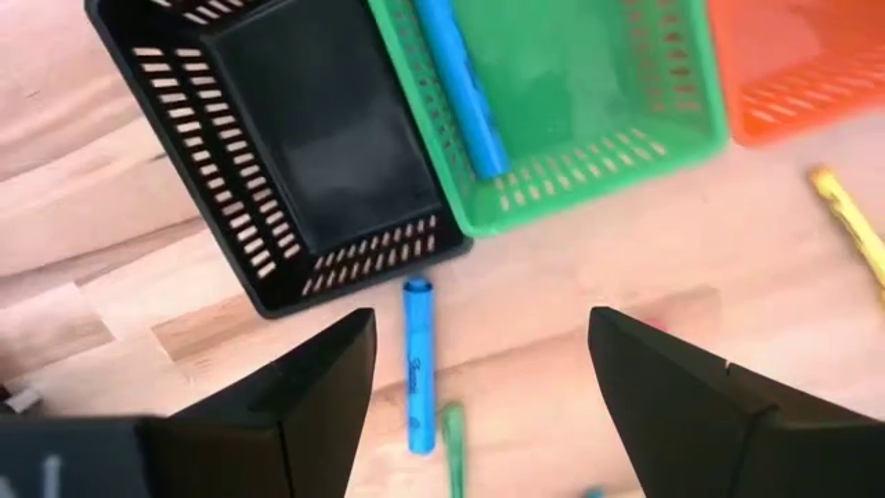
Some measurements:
Is the yellow marker seen at (846, 217) sitting left or right of the fingertips? I'm going with right.
Is the green marker seen at (452, 440) left or right of the gripper, and by how much in millimetres? About 6 millimeters left, I think.
Please tell me if, in the camera image, the end effector must shift up or down to be aimed at the black bin seen at (321, 159). Move the hand up.
How far from the tips of my gripper is the green bin seen at (664, 125) in millimetres? My estimate: 153 millimeters.
Is the tool tip left of the black bin seen at (321, 159)? Reply YES or NO. NO
What is the distance that the fingertips are from the orange bin seen at (802, 62) in millimetres? Around 219 millimeters, I'd say.
In the wrist image, what vertical offset does the green marker seen at (452, 440) have from the end effector's pointing axis in millimetres? It's 167 millimeters down.
